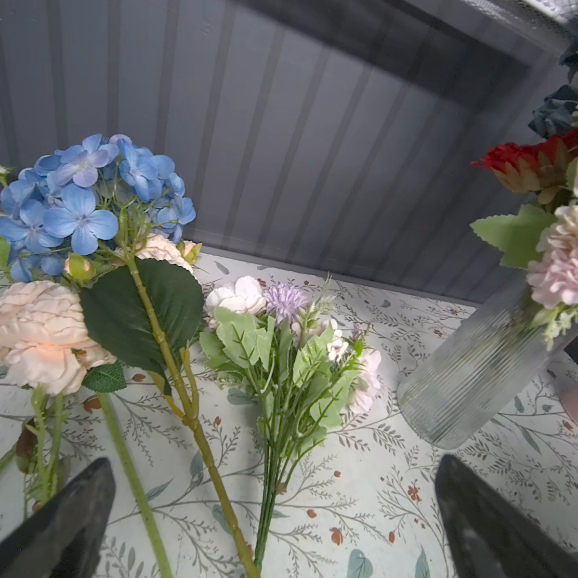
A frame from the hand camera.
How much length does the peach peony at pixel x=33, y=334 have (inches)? around 3.7 inches
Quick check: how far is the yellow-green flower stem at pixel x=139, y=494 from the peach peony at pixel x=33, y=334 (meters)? About 0.130 meters, straight-line.
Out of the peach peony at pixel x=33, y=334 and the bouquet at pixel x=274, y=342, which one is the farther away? The bouquet.
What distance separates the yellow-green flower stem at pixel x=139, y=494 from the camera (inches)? It's 9.3 inches away.
